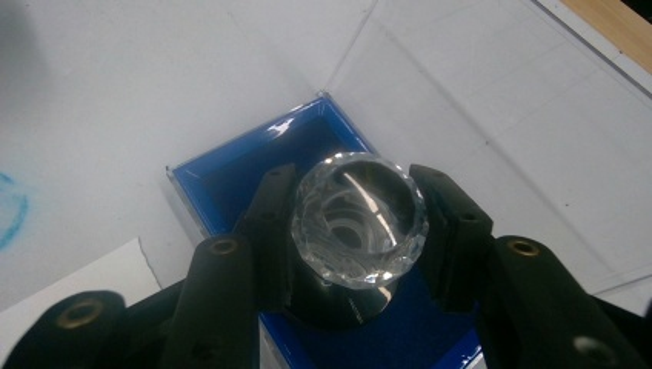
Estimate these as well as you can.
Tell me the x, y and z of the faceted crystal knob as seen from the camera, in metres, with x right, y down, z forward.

0.009, 0.009, 0.089

